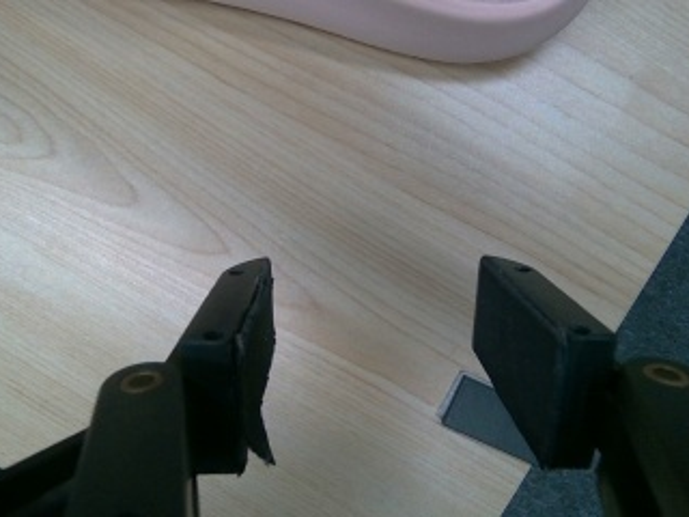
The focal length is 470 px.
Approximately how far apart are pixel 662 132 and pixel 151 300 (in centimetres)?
20.1

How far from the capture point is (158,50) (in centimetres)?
17.3

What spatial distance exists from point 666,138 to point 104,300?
0.720 ft

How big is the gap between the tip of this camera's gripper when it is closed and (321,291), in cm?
6.6

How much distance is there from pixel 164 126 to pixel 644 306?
893mm

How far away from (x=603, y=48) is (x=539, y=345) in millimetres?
146

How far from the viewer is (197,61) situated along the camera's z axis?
0.17 m

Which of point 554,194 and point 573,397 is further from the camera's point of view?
point 554,194

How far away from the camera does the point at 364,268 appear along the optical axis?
176 mm

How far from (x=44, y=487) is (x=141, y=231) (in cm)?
12.6

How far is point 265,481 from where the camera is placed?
180 millimetres

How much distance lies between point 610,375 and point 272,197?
0.429 ft

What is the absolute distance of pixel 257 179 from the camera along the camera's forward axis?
17.5 centimetres

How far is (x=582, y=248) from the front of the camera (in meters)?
0.17

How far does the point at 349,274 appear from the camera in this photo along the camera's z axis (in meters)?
0.18

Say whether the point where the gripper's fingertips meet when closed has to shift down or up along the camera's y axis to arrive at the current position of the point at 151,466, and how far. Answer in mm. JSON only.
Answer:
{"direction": "down", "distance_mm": 17}

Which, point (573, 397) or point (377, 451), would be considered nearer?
point (573, 397)

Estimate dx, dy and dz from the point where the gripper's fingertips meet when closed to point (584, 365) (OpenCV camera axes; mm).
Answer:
(29, 9, -42)

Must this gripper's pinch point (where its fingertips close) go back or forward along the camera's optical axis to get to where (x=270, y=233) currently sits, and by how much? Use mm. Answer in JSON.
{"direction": "forward", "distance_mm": 63}

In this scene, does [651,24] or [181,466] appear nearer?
[181,466]

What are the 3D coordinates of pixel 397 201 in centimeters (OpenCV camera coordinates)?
(2.0, -2.1, 17.5)

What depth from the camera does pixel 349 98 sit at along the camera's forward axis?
0.17 meters

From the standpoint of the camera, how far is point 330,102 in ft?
0.57

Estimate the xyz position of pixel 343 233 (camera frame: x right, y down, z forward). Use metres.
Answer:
(0.000, -0.009, 0.176)

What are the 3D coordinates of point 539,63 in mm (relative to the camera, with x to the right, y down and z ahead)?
(72, -72, 172)
